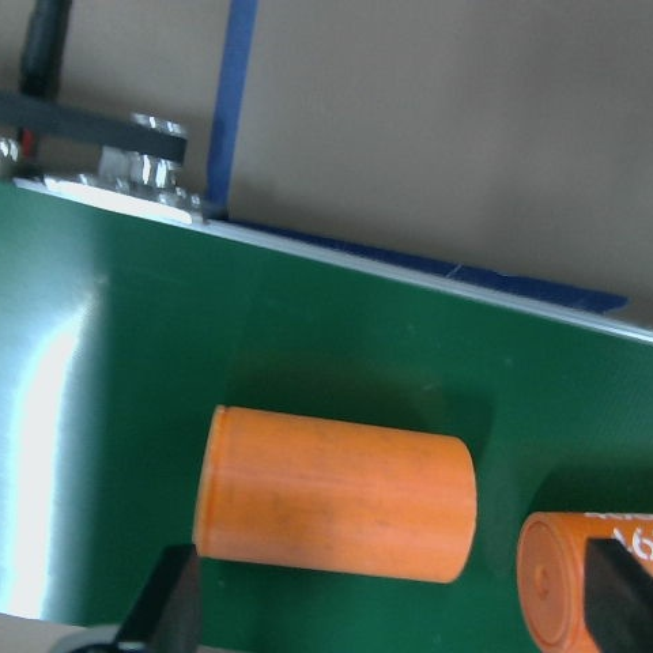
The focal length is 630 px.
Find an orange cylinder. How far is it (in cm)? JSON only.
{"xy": [308, 493], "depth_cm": 20.2}
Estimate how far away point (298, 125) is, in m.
0.282
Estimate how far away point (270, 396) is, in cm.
22.6
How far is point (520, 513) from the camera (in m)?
0.244
